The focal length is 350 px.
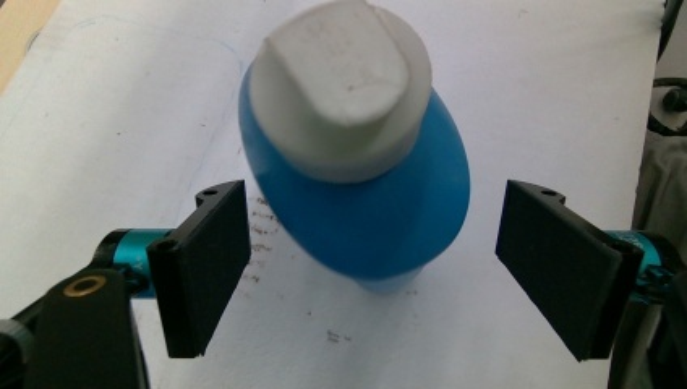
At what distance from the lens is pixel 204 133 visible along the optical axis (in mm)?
276

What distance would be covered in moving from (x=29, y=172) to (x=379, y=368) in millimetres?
309

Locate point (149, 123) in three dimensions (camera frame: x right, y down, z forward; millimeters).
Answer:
(-157, -57, 283)

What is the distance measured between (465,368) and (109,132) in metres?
0.317

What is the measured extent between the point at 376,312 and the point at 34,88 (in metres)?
0.342

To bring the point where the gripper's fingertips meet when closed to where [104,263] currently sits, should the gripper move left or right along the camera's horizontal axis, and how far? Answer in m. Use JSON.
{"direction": "left", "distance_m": 0.061}

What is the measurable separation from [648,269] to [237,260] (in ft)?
0.317

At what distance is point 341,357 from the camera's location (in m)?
0.224

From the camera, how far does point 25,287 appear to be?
25.6 cm

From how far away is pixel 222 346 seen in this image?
0.232 metres

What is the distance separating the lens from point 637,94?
25.4 cm

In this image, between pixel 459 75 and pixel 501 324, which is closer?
pixel 501 324

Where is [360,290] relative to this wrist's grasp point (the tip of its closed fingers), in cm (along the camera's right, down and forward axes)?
(0.2, 5.7, 12.1)

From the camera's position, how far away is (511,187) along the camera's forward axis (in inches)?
4.21

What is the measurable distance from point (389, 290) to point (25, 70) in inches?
14.34

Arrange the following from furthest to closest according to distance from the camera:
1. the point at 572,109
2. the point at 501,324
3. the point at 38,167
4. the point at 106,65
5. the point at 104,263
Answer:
the point at 106,65, the point at 38,167, the point at 572,109, the point at 501,324, the point at 104,263

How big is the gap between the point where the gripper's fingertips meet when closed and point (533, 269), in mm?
47

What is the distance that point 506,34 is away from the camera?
0.905 ft

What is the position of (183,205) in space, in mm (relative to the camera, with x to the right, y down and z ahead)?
(-119, 8, 261)

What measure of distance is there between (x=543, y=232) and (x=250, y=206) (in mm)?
206

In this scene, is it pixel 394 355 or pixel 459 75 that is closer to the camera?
pixel 394 355

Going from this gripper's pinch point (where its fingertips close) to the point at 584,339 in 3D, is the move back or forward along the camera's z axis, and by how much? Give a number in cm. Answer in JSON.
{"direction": "back", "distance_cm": 3.9}

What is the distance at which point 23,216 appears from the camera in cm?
27.1

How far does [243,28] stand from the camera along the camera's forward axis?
29.9 centimetres

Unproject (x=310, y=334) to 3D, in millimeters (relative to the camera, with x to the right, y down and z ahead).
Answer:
(-22, 92, 230)

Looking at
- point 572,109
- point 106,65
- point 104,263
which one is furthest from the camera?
point 106,65

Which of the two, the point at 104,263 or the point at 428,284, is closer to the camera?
the point at 104,263
